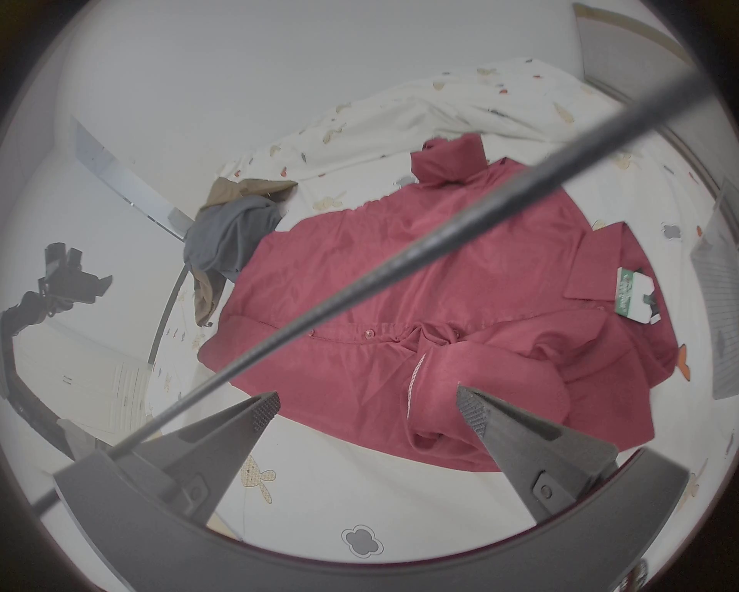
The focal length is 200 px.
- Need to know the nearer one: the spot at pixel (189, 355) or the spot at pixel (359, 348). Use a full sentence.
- Out of the spot at pixel (189, 355) and the spot at pixel (359, 348), closest to the camera is the spot at pixel (359, 348).
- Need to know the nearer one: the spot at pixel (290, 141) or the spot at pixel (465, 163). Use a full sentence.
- Out of the spot at pixel (290, 141) and the spot at pixel (465, 163), closest to the camera is the spot at pixel (465, 163).
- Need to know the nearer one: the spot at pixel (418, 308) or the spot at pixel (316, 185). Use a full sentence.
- Out of the spot at pixel (418, 308) and the spot at pixel (316, 185), closest to the camera is the spot at pixel (418, 308).
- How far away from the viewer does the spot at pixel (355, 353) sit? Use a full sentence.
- The z-distance from the camera to the spot at pixel (355, 353) is 221 millimetres.
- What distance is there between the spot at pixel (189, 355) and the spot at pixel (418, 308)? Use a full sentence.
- Taking depth into account, the spot at pixel (189, 355) and the spot at pixel (418, 308) are 624 millimetres apart.
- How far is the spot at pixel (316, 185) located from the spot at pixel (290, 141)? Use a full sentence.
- From the spot at pixel (316, 185) to the spot at pixel (290, 141) it is 407 millimetres.
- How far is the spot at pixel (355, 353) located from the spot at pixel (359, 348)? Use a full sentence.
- The Euclidean distance from the spot at pixel (355, 353) to the spot at pixel (359, 348) measures 8 millimetres.
